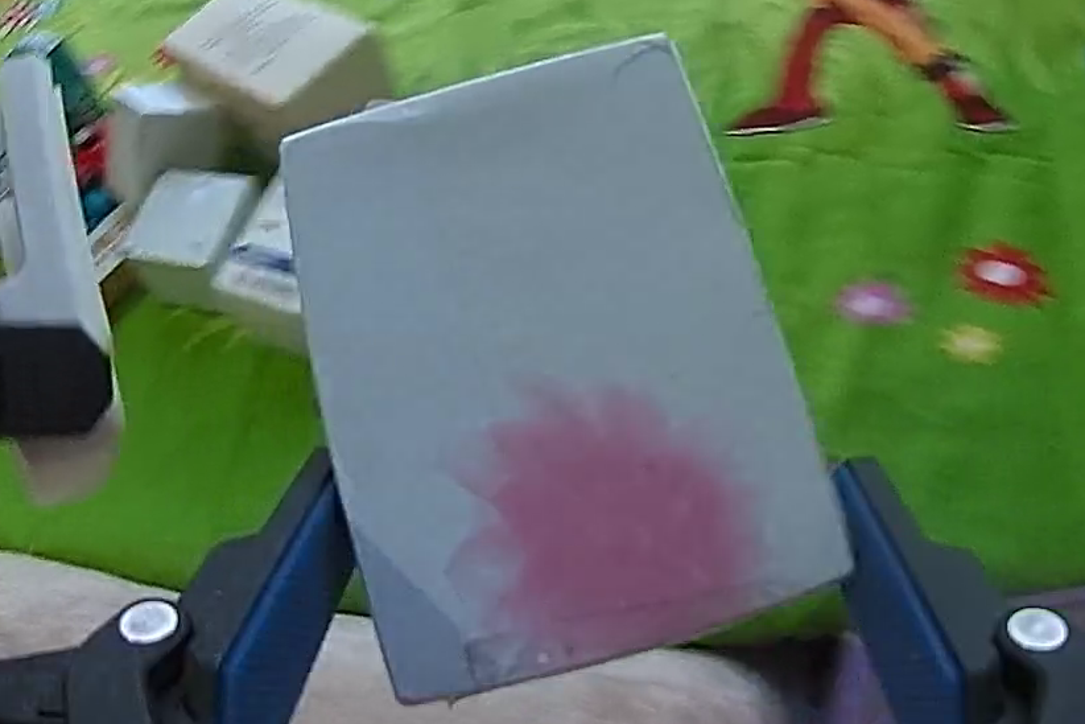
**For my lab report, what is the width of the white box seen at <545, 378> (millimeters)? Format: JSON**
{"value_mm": 65}

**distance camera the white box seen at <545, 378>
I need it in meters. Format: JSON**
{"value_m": 0.109}

